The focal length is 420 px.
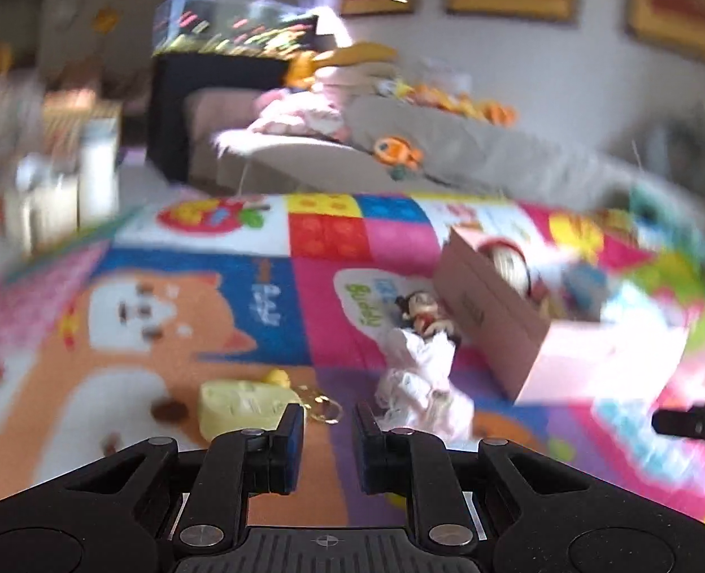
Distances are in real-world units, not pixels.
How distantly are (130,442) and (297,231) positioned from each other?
0.343 m

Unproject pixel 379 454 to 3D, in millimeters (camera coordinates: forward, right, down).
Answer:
(100, 7, 42)

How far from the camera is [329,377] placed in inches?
11.07

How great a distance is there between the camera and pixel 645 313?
327 millimetres

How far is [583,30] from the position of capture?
1193 mm

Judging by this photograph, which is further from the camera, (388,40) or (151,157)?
(151,157)

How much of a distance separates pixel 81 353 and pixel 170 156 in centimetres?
214.6

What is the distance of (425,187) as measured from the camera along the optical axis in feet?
4.750

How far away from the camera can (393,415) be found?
0.235 metres

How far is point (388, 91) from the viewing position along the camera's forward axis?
1883mm

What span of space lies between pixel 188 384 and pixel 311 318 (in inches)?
5.11

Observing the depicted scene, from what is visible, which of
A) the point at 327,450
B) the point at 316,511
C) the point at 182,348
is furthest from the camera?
the point at 182,348

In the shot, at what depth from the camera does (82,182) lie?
22.71 inches

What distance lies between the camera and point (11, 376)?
0.683ft

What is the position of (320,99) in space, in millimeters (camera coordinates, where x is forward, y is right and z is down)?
(2014, -151, -956)

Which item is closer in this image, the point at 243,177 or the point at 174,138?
the point at 243,177

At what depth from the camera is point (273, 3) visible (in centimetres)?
217.9

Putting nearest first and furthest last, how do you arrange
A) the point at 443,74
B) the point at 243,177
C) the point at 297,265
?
1. the point at 297,265
2. the point at 243,177
3. the point at 443,74

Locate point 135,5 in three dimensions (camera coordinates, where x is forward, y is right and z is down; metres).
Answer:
(3.796, -2.534, -3.469)

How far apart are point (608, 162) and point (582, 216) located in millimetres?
589

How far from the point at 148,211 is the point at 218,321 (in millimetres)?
297

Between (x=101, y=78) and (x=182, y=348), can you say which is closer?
(x=182, y=348)

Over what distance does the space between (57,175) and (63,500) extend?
0.715 m
